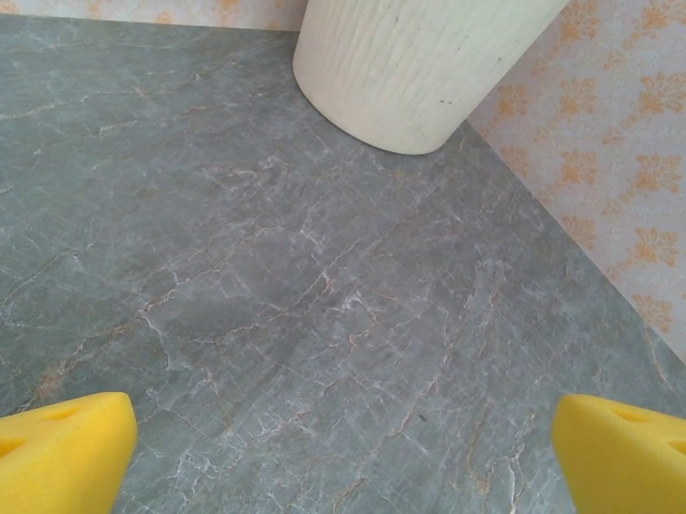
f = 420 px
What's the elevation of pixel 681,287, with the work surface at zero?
0.024 m
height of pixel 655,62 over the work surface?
0.174 m
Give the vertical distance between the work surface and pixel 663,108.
0.147 m
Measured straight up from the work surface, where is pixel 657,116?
0.138 m
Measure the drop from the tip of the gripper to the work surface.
0.181 m
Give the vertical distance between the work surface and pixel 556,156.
0.022 m
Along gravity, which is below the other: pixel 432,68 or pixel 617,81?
pixel 432,68
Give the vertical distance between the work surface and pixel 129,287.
0.000 m
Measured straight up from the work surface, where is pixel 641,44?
0.179 m
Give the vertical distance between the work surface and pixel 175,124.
0.000 m
